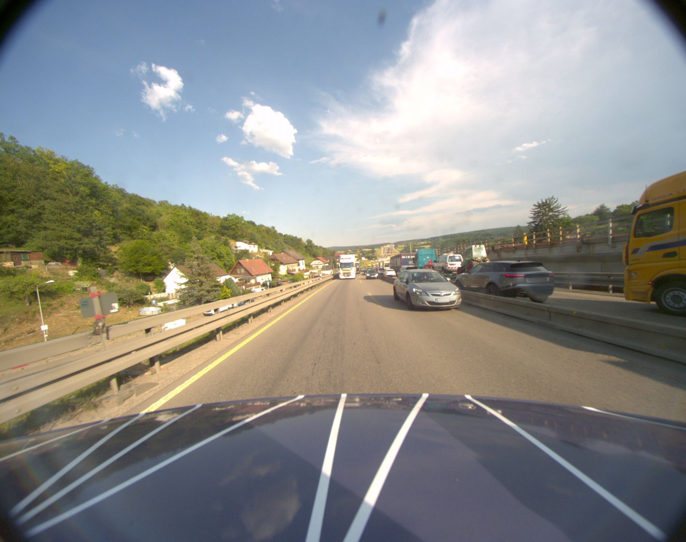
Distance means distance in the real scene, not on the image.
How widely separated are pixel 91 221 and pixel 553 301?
6484 cm

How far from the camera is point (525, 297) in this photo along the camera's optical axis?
785 cm

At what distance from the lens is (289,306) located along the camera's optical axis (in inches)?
478

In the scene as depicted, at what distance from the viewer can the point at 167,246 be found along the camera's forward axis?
215 feet

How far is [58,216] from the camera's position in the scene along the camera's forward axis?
4098cm

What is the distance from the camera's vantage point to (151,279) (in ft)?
176

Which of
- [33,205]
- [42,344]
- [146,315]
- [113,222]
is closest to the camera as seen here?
[42,344]

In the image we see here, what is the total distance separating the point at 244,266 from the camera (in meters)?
68.9

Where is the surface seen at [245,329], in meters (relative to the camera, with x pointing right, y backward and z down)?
(-3.19, -7.78, 1.79)

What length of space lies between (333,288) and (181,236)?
253ft

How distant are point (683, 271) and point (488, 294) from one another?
15.3ft

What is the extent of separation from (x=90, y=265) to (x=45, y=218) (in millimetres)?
16688

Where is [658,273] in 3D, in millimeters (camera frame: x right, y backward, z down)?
(8620, -6620, -14)

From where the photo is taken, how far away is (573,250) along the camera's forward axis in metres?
18.1

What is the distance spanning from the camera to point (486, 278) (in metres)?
9.83

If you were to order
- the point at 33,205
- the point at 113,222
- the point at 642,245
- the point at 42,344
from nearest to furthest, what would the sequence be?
the point at 642,245 < the point at 42,344 < the point at 33,205 < the point at 113,222

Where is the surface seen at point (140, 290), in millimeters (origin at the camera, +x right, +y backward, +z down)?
(-33897, -40059, 2878)

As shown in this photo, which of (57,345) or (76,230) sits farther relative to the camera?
(76,230)

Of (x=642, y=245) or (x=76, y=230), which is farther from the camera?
(x=76, y=230)

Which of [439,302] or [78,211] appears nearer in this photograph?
[439,302]

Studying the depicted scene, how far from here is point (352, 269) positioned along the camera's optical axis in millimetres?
39319

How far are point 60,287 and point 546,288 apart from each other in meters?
57.5

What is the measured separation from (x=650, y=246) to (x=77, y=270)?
66.9 metres
